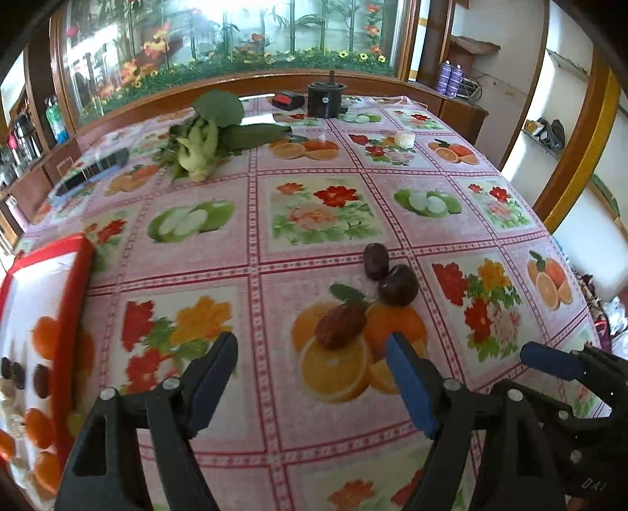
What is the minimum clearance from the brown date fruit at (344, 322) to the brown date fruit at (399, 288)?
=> About 0.018 m
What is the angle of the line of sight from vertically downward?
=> About 39 deg
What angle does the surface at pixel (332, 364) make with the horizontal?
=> About 0 deg
